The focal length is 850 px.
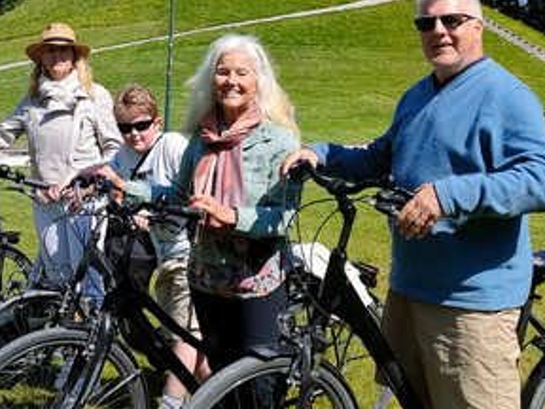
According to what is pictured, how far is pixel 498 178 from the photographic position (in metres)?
2.77

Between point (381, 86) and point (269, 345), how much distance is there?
26.5 meters

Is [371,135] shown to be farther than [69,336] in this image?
Yes

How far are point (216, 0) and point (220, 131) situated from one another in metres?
36.7

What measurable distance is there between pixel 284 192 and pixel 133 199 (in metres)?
0.76

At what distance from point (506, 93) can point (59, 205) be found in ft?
10.1

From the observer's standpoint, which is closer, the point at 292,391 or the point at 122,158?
the point at 292,391

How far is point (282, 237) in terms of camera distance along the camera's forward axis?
11.6 feet

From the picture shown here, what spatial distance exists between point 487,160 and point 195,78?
1.35 meters

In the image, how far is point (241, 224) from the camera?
330 cm

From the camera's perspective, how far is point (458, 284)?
3.02 metres

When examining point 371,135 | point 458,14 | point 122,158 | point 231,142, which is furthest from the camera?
point 371,135

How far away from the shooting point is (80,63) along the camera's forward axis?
5308mm

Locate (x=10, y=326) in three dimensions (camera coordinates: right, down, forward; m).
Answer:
(-1.34, 0.62, 4.33)

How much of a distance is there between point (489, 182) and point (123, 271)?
1.53 meters

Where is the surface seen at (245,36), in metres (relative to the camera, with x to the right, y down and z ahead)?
(-0.12, -0.71, 3.57)

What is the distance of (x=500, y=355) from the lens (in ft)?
10.1

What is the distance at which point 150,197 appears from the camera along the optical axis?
12.2 feet

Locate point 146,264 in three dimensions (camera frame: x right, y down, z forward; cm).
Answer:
(-70, 32, 472)

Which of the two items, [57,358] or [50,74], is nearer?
[57,358]

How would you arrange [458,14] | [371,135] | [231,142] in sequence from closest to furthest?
[458,14] < [231,142] < [371,135]

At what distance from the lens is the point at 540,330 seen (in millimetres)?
3388

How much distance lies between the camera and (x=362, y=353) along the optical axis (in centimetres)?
418
